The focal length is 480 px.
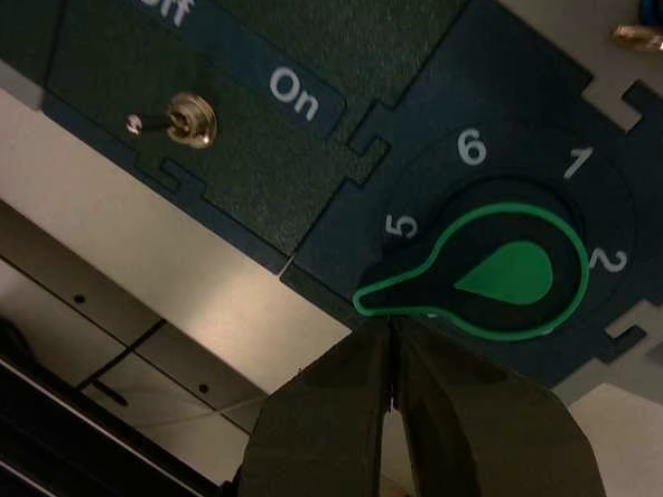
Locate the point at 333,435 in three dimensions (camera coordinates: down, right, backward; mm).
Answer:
(29, 0, -73)

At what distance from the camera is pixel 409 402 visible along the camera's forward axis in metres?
0.116

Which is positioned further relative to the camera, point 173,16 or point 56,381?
point 56,381

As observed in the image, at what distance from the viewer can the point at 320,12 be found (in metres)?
0.128

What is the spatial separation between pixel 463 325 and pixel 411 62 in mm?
74

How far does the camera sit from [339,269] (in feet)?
0.532

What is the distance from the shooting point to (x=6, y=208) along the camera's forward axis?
48.8cm

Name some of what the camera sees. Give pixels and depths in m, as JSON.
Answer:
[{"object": "knob", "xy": [495, 274], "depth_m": 0.125}]

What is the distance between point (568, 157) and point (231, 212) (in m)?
0.107

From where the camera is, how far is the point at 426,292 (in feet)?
0.442

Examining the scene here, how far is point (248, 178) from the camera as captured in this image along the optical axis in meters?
0.157

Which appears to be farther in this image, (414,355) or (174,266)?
(174,266)

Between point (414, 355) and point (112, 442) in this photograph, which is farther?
point (112, 442)

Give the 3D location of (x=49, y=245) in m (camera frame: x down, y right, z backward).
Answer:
(-0.003, -0.275, -0.485)

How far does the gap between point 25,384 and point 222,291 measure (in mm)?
189

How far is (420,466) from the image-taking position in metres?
0.108

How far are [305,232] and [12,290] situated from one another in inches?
16.53

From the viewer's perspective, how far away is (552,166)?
5.02 inches
